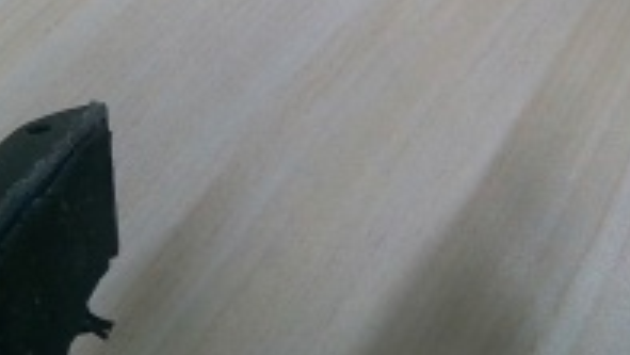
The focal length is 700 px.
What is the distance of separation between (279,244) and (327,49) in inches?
1.59

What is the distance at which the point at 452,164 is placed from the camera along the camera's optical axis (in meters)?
0.132

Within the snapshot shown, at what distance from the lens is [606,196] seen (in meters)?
0.133

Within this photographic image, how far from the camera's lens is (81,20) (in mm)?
134

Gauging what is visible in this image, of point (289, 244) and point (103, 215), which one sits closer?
point (103, 215)

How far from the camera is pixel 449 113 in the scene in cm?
13.5

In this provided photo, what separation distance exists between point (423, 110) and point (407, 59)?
0.038 feet

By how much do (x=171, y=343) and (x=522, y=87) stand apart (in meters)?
0.082

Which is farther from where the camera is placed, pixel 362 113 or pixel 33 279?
pixel 362 113

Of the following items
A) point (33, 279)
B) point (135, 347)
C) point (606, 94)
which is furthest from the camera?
point (606, 94)

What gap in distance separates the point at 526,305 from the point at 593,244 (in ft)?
0.059

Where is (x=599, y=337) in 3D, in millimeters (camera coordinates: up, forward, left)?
(-28, 124, -50)

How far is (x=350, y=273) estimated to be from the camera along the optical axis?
0.404ft

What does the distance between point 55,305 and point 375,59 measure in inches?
3.20

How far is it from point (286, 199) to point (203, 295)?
22mm

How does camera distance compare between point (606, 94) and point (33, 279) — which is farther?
point (606, 94)

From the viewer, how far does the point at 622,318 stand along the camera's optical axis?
125 millimetres

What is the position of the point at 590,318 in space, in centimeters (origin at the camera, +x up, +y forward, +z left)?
(-2.5, 12.5, -4.8)

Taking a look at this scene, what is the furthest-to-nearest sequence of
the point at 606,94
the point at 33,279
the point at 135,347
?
the point at 606,94 > the point at 135,347 > the point at 33,279

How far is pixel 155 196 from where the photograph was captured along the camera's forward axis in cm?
12.4

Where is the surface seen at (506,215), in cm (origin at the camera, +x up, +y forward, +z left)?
(-0.7, 13.0, -3.6)

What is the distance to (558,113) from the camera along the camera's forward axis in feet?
0.452

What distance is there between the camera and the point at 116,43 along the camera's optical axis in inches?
5.24
